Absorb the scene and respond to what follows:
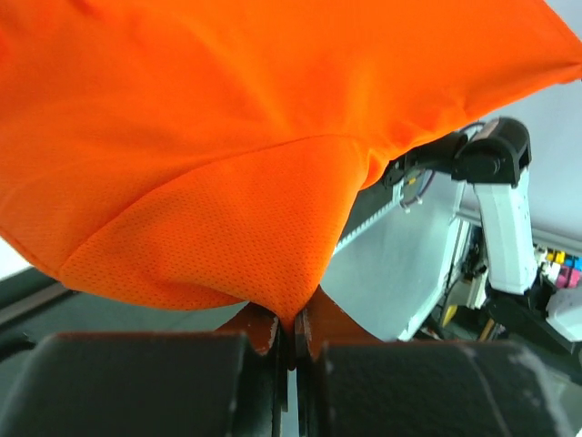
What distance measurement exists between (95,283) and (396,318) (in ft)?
2.467

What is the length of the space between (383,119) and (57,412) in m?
0.245

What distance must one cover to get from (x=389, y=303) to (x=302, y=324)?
0.667 metres

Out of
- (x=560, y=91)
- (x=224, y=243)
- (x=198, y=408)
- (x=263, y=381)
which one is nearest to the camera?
(x=198, y=408)

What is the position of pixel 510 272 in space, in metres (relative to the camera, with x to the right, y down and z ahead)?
(0.324, 0.080, 0.533)

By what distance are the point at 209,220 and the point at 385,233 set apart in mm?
484

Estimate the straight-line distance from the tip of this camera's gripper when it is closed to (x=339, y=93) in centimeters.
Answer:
12.6

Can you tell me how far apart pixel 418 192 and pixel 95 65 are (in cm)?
55.5

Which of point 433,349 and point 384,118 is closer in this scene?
point 433,349

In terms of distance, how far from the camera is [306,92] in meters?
0.220

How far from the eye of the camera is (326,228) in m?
0.124

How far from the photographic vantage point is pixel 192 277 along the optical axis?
0.107 metres

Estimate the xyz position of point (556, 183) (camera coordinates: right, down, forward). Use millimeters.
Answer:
(539, -75, 727)

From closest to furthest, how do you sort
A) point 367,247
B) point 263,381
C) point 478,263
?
point 263,381 < point 367,247 < point 478,263

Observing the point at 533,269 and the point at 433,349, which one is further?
the point at 533,269

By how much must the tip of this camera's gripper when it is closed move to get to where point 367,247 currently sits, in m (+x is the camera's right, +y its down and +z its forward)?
(0.109, 0.022, 0.386)

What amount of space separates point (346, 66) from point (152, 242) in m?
0.172

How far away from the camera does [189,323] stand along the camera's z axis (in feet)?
0.981

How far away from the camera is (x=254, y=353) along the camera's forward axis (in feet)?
0.140

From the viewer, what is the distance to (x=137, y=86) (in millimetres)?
176

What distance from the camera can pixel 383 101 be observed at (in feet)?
0.793

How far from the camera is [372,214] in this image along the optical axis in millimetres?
503

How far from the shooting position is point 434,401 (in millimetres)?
31

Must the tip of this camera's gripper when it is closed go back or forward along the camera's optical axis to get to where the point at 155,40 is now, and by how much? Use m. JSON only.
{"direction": "forward", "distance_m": 0.031}

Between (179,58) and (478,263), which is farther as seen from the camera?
(478,263)

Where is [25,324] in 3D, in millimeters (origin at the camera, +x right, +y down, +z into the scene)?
(-158, 61, 204)

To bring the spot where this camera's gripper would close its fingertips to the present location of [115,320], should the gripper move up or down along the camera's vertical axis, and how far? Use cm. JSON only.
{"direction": "down", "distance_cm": 5.2}
